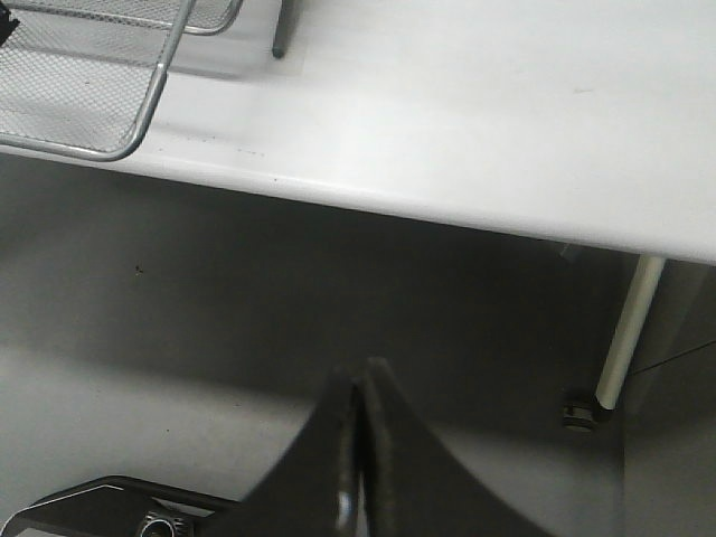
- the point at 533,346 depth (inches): 42.1
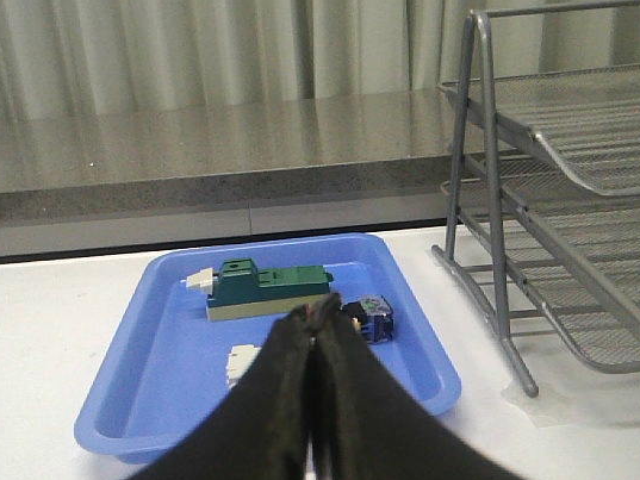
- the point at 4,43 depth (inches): 47.1
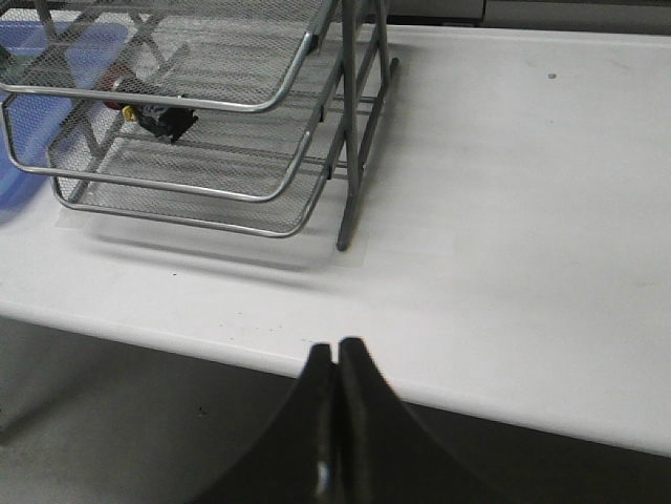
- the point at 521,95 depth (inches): 22.2
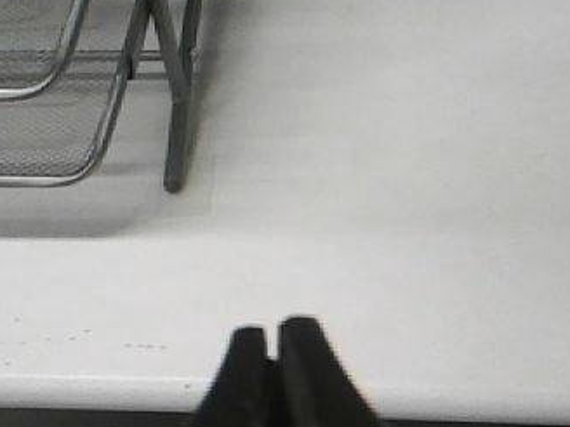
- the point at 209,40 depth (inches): 20.9
